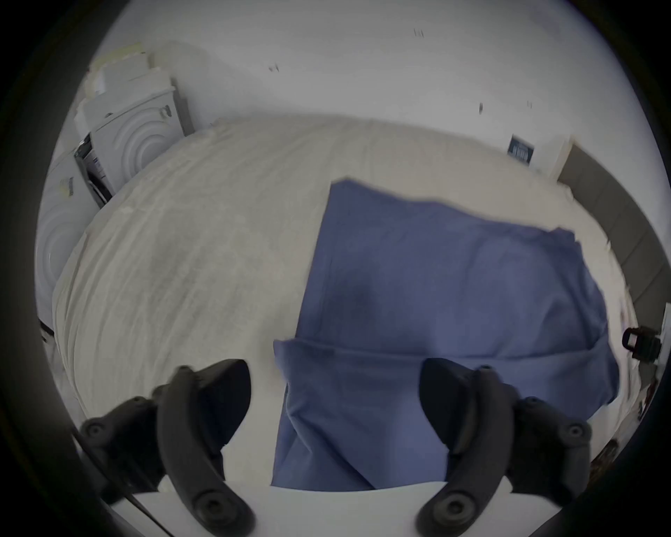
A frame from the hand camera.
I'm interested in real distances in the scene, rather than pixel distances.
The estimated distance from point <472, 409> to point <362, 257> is 16.8 cm.
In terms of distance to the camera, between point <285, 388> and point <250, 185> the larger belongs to point <250, 185>.
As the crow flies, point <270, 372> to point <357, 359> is 6.9 cm.
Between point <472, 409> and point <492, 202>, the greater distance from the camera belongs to point <492, 202>.
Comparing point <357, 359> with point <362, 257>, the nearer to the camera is point <357, 359>.
